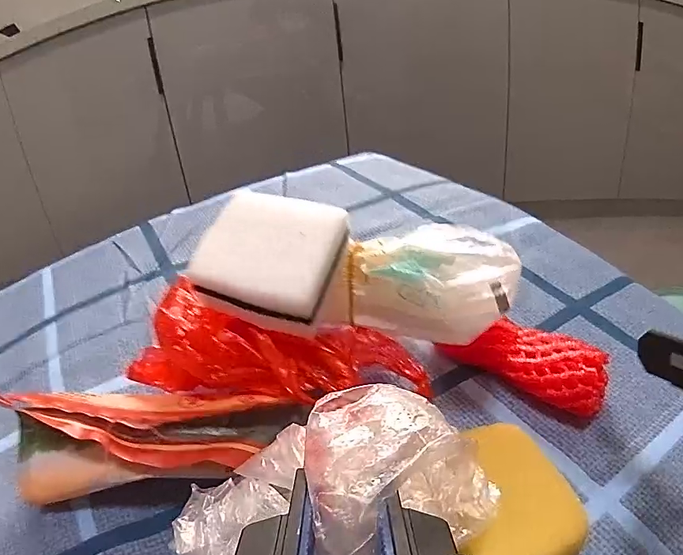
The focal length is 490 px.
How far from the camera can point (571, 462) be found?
7.95 inches

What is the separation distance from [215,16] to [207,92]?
0.638 ft

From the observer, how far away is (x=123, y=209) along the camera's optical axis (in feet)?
4.051

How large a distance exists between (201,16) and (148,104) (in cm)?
25.4

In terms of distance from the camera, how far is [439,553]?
0.076m

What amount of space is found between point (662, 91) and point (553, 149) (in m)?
0.425

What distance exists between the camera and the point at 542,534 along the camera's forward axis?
5.83 inches

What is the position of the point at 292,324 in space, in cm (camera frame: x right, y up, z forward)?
(-2.0, -1.9, 19.3)

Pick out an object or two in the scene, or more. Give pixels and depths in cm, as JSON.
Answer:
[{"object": "crumpled plastic bag", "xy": [384, 449], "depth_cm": 12.1}, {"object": "sponge", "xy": [524, 503], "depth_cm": 16.0}]

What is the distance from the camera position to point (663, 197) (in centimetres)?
135.7

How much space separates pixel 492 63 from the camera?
3.658 feet

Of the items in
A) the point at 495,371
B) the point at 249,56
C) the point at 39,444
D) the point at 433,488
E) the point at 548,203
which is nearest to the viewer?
the point at 433,488

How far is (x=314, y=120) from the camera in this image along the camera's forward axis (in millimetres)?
1169

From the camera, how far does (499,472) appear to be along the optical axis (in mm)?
173

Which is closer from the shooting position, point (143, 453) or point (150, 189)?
point (143, 453)

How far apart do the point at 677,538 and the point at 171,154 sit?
124.7cm

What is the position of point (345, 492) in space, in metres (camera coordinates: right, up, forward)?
(0.001, -0.054, 0.116)

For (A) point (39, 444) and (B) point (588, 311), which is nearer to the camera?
(A) point (39, 444)
